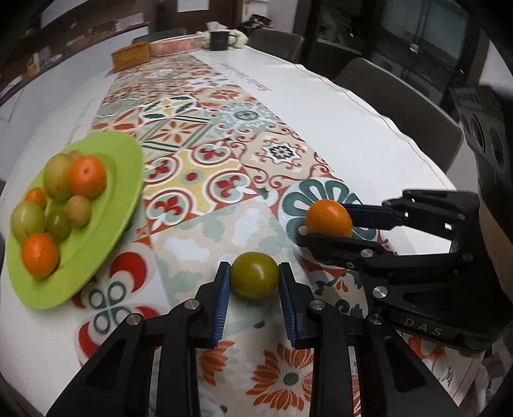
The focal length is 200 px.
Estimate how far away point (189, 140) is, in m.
0.207
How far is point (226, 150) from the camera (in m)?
0.200
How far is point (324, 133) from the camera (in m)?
0.245
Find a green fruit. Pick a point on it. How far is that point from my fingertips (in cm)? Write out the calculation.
Where the fingertips would meet: pixel (253, 269), depth ≈ 13.1 cm
Green fruit: pixel (254, 278), depth ≈ 10.4 cm
Ahead = object depth − fingertip depth = 10.4 − 13.1 = -2.7 cm
Right of the fingertips ≈ 0.0 cm
Down from the fingertips ≈ -0.2 cm
Distance = √(ahead² + right² + down²) = √((-2.7)² + 0.0² + (-0.2)²) = 2.7 cm
